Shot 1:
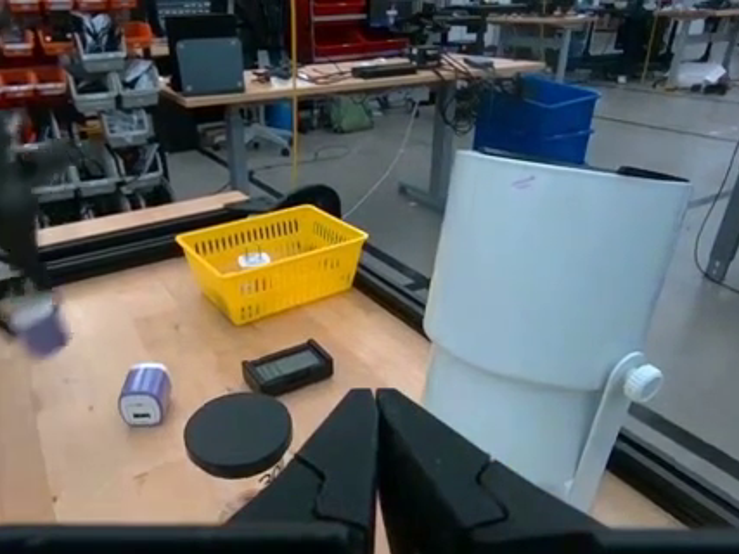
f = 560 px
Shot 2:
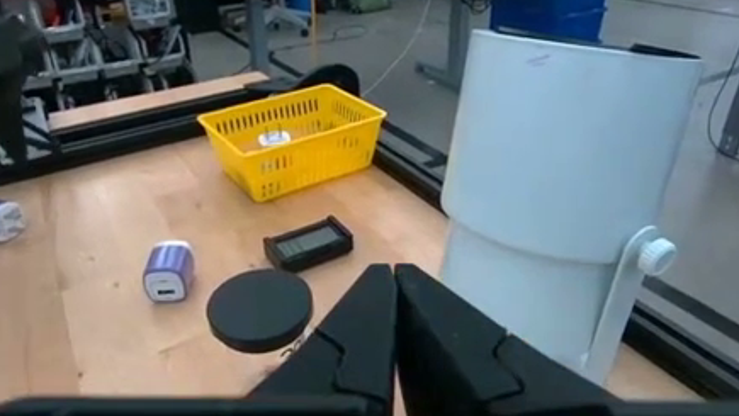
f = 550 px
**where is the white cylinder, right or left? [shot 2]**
right

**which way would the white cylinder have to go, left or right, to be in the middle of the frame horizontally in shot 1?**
left

